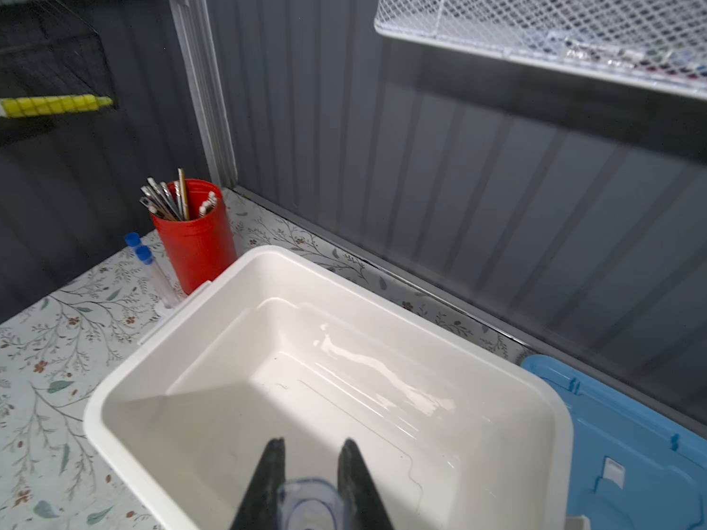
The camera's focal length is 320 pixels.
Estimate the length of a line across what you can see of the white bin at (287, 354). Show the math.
True size ≈ 37.5 cm
Opposite edges: (88, 405), (565, 407)
Apparent size = √((565 - 88)² + (407 - 405)²) = 477 px
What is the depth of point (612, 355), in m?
0.452
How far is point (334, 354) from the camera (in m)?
0.414
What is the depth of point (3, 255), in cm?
51.1
